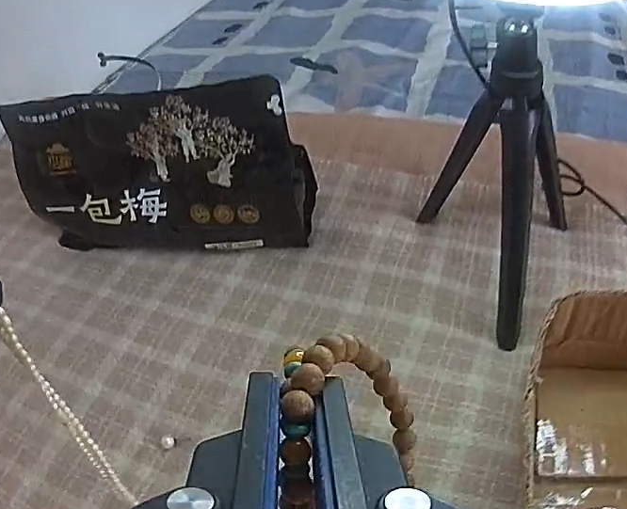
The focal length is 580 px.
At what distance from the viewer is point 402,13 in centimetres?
81.5

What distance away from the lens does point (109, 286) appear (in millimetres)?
438

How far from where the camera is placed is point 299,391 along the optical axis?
115mm

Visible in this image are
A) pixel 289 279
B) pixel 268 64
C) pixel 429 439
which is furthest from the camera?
pixel 268 64

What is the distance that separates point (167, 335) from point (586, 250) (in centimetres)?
32.1

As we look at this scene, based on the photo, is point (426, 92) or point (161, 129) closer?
point (161, 129)

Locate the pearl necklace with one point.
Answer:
[52, 395]

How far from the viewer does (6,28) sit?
0.600m

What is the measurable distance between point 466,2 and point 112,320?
0.742 metres

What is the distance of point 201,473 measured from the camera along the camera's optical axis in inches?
3.49

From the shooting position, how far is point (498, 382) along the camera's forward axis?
34.3 cm

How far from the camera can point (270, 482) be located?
8.6 centimetres

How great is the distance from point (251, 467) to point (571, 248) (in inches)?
15.48

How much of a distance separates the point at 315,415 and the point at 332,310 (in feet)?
0.962

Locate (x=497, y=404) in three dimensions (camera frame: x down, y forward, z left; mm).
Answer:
(91, 331, -112)

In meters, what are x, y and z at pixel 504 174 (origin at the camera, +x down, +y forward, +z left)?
(-0.048, 0.337, -0.116)

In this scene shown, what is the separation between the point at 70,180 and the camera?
0.432 m

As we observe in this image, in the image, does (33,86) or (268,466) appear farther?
(33,86)
